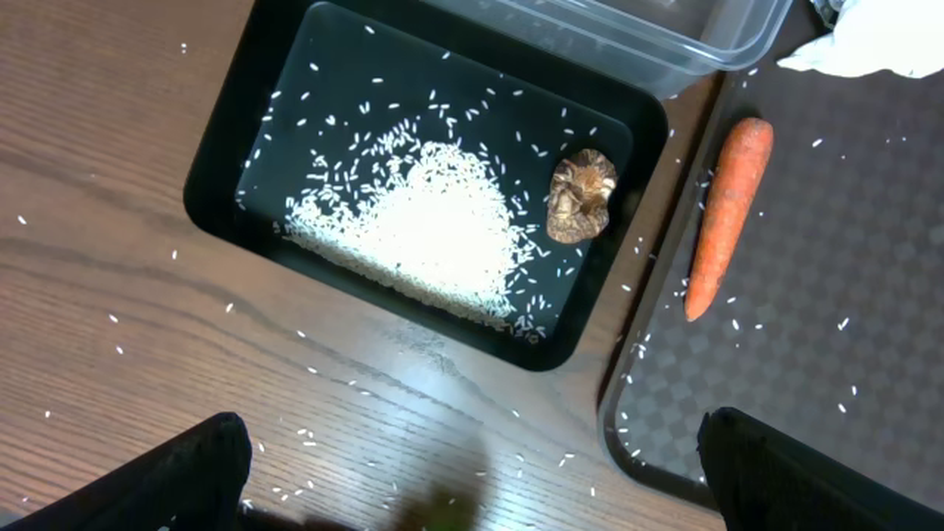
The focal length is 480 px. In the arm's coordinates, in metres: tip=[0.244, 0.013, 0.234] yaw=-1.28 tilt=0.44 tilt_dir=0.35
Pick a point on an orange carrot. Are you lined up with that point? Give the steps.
Orange carrot: pixel (748, 145)
Going straight down, the gripper lands at: (483, 307)
Error right in the picture ~ 0.165 m
Error up in the picture ~ 0.108 m
Picture right, in the arm's axes = (cos(yaw), sin(yaw)) = (cos(-1.28), sin(-1.28)) = (0.287, -0.958)
Picture up, in the arm's axes = (-sin(yaw), cos(yaw)) = (0.958, 0.287)
Move = error right * picture right + error up * picture up = 0.165 * (0.287, -0.958) + 0.108 * (0.958, 0.287) = (0.151, -0.127) m
New position = tip + move = (0.244, 0.013) + (0.151, -0.127) = (0.395, -0.114) m
Length of the move = sqrt(0.151**2 + (-0.127)**2) = 0.197 m
Lined up (within 0.02 m)? 0.197 >= 0.02, so no
